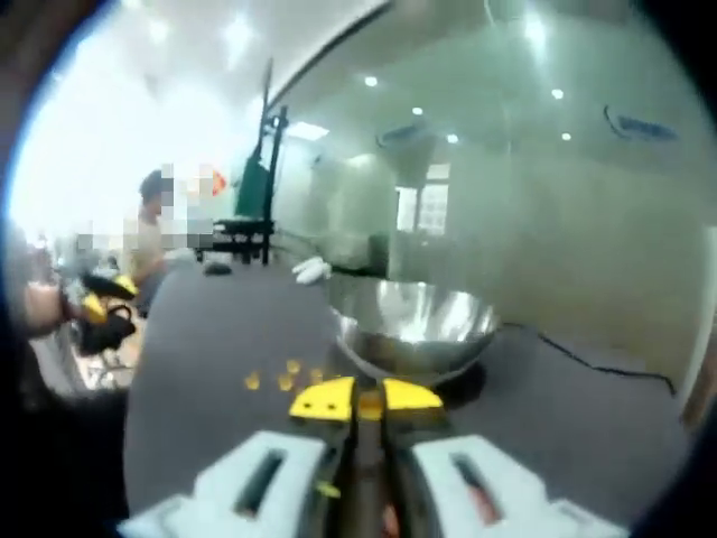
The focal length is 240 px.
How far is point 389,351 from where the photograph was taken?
0.619 feet

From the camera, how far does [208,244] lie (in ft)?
4.96

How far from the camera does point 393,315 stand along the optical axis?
32.9 centimetres

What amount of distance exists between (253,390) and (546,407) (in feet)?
1.09

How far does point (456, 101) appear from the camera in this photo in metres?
0.56

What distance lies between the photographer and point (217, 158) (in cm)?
232.8

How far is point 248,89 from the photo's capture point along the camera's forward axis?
1.99 m

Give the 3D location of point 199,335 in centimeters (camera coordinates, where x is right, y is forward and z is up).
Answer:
(-25.0, 27.6, -9.5)

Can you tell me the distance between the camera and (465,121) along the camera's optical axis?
0.56 metres

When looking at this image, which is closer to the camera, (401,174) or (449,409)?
(449,409)

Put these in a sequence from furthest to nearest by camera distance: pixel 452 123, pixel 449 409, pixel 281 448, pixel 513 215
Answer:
pixel 452 123, pixel 513 215, pixel 449 409, pixel 281 448

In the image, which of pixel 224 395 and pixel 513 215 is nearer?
pixel 224 395

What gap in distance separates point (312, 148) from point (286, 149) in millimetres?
483

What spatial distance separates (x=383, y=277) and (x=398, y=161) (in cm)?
42.9

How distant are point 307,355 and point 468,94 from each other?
79.7 centimetres

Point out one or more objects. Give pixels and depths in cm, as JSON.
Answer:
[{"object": "stainless steel bowl", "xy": [413, 327], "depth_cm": 31.9}, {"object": "dark table", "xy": [201, 371], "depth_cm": 20.3}]

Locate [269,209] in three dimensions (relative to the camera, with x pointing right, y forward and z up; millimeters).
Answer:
(-435, 948, 277)

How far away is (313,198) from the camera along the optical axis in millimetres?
1251
